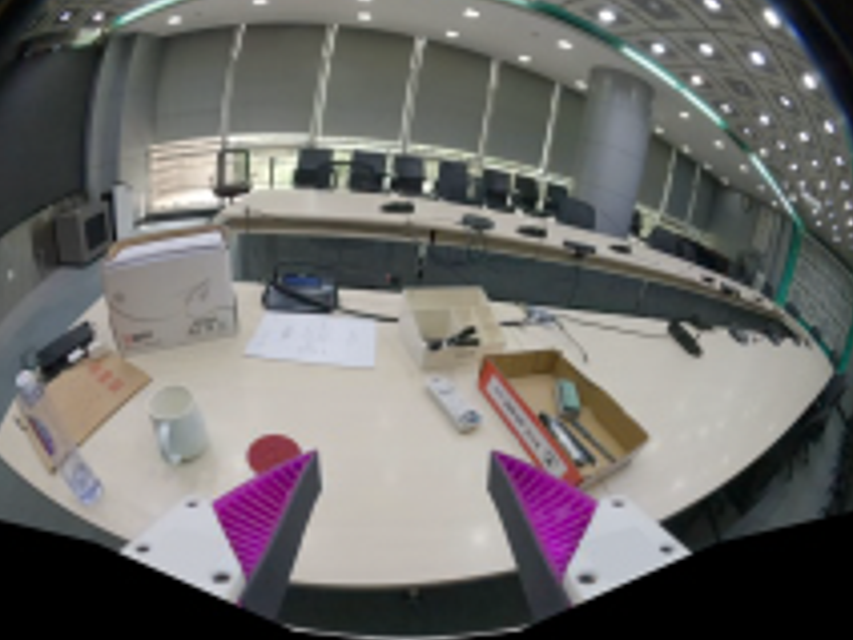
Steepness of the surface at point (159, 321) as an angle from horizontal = 89 degrees
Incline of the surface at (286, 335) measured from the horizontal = 0 degrees
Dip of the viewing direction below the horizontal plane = 28 degrees
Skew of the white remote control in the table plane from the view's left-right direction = 61 degrees
